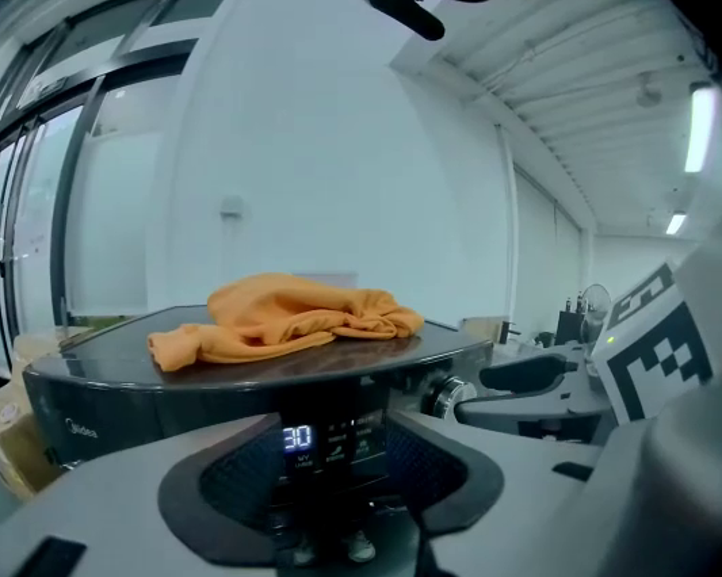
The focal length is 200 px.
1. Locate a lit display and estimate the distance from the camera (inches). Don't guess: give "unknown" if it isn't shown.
(x=298, y=438), 5.2 inches
